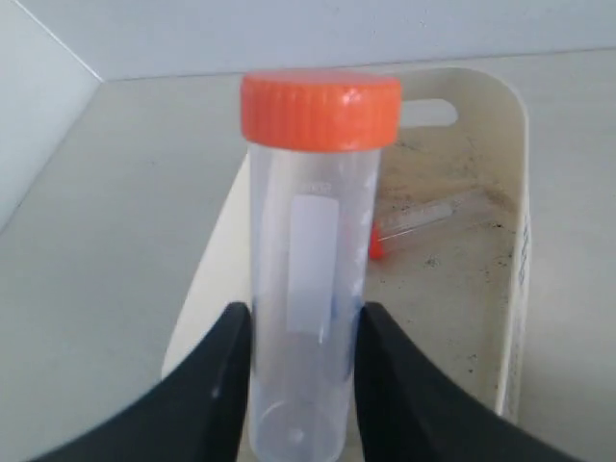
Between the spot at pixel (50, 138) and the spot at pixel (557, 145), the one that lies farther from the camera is the spot at pixel (50, 138).
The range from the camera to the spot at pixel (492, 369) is 0.302m.
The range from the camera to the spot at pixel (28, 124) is 0.651m.
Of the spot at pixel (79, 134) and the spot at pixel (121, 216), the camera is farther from the spot at pixel (79, 134).
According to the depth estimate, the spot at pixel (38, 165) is 0.670m from the camera.
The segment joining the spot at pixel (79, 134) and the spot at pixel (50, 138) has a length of 0.058m.
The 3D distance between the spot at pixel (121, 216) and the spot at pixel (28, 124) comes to 0.246m.
